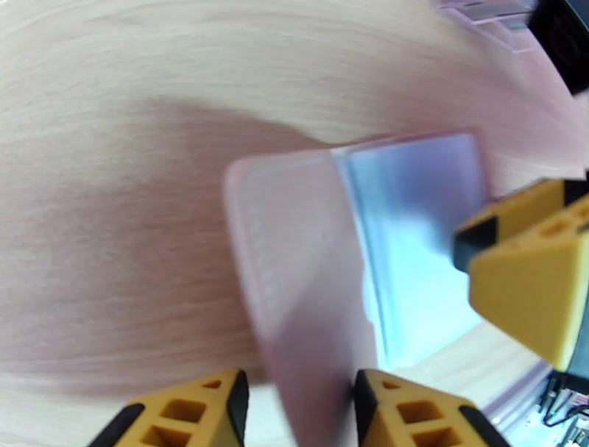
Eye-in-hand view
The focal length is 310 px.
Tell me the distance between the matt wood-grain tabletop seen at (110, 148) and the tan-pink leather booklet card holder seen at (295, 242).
roughly 2.8 inches
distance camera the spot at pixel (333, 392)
roughly 3.6 inches
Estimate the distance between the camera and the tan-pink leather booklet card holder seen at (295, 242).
roughly 3.7 inches
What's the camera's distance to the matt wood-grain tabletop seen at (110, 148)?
roughly 3.5 inches
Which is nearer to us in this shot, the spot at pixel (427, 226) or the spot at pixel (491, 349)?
the spot at pixel (427, 226)
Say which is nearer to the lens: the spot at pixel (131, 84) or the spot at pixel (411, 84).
the spot at pixel (131, 84)
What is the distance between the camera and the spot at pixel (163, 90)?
roughly 3.6 inches
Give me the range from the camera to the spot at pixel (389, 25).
roughly 4.7 inches
